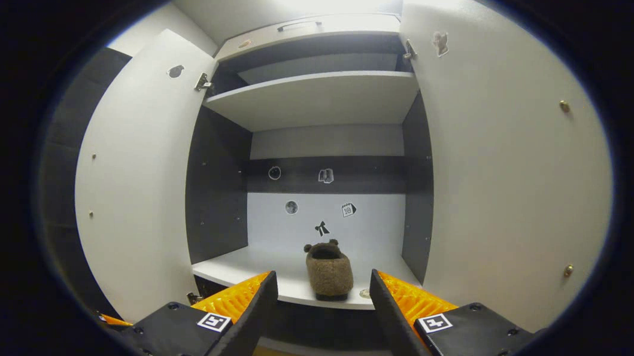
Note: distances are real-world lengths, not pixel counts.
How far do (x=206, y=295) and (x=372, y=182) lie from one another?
0.570 metres

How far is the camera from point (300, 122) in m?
0.566

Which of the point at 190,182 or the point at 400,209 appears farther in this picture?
the point at 400,209

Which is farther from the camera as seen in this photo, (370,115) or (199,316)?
(370,115)

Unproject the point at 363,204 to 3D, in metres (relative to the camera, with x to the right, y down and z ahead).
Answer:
(0.134, 0.087, 0.535)

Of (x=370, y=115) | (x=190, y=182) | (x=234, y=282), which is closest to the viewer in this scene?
(x=234, y=282)

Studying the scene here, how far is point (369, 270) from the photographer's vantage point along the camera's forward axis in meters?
0.398

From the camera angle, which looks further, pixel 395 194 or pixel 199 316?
pixel 395 194

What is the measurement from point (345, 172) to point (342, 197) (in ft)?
0.272

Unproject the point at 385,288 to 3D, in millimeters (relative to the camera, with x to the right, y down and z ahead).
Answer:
(45, 83, 103)

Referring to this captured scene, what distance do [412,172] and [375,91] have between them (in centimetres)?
23.2

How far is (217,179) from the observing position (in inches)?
18.33

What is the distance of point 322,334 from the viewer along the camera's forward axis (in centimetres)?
31.8

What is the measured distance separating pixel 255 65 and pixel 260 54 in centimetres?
5.8

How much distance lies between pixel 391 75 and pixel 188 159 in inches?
18.07

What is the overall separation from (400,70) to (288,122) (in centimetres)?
36.3

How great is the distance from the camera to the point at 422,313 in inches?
2.64

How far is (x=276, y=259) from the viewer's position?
47.3 cm

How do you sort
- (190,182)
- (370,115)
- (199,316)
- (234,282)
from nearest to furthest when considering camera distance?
(199,316) → (234,282) → (190,182) → (370,115)

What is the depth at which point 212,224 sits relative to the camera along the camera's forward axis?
0.430 metres

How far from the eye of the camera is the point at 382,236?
1.650 ft

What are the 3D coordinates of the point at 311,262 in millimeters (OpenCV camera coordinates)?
(-11, 157, 286)

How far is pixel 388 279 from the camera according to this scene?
0.115 metres
